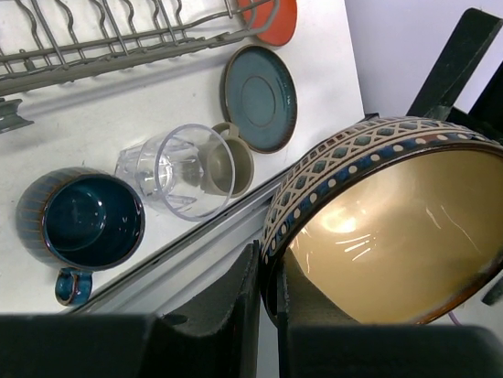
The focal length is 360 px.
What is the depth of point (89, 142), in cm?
32.2
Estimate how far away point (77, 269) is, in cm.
26.7
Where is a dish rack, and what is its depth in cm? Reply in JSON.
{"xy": [173, 33], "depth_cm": 36.9}
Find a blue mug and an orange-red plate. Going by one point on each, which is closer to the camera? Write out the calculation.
Blue mug: pixel (80, 216), depth ≈ 31.3 cm
Orange-red plate: pixel (281, 32), depth ≈ 50.1 cm
Comparison: 31.3 < 50.1
Answer: blue mug
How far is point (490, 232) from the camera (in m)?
0.161
